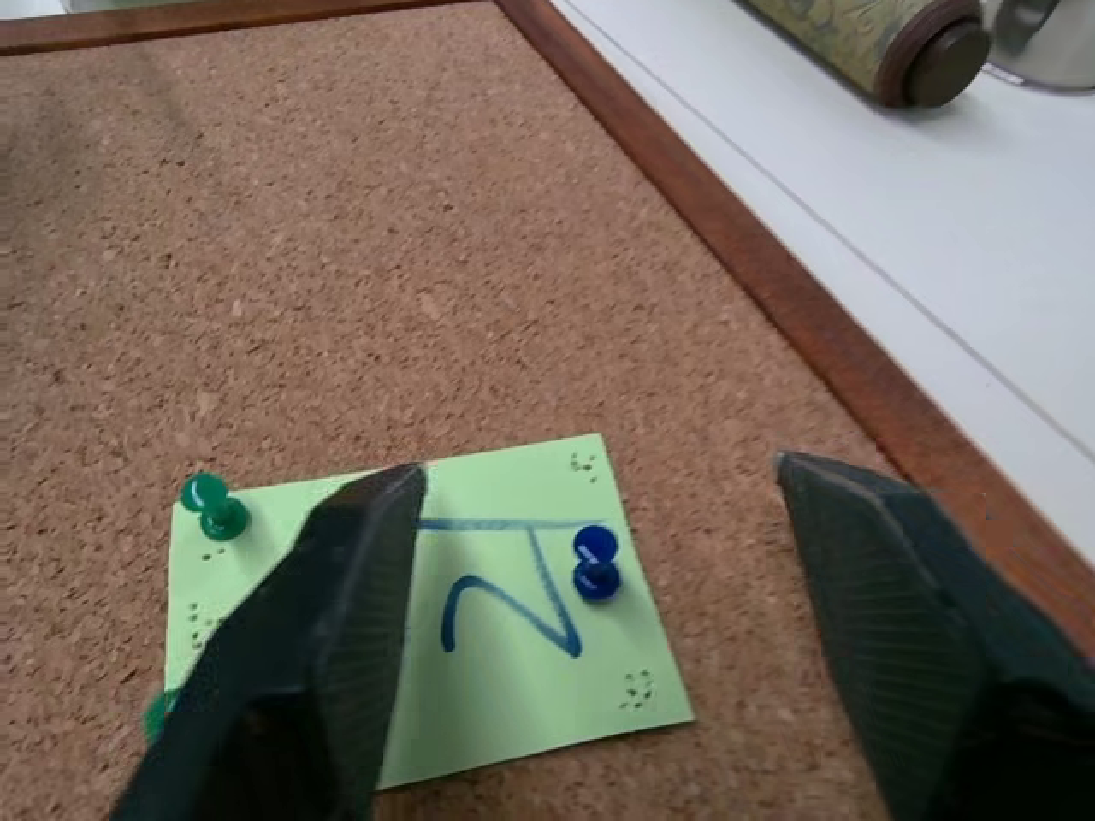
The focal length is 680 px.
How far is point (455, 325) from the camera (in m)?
0.14
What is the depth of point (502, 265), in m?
0.15
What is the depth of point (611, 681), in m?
0.10
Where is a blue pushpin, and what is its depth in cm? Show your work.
Pixel: (596, 553)
Edges: (597, 525), (597, 601)
Apparent span = 601 - 525 = 76 px
True span ≈ 1.2 cm
Distance from the camera = focal length × true span / apparent span = 680 × 1.2 / 76 = 10.7 cm
